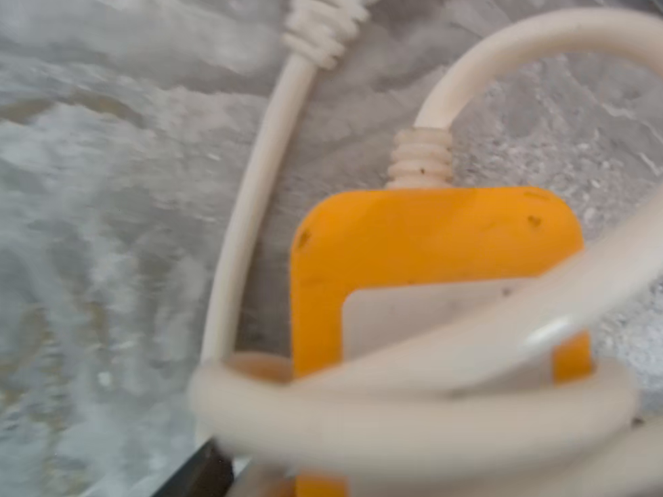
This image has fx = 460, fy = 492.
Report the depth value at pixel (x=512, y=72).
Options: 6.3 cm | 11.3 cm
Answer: 11.3 cm
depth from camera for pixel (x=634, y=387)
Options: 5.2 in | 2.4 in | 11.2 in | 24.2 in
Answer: 2.4 in
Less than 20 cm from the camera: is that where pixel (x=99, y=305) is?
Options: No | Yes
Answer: Yes
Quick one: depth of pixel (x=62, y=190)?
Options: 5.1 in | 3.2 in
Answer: 5.1 in
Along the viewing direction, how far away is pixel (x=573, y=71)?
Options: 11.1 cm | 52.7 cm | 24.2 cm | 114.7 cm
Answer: 11.1 cm
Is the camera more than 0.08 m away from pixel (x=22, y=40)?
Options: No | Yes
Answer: Yes
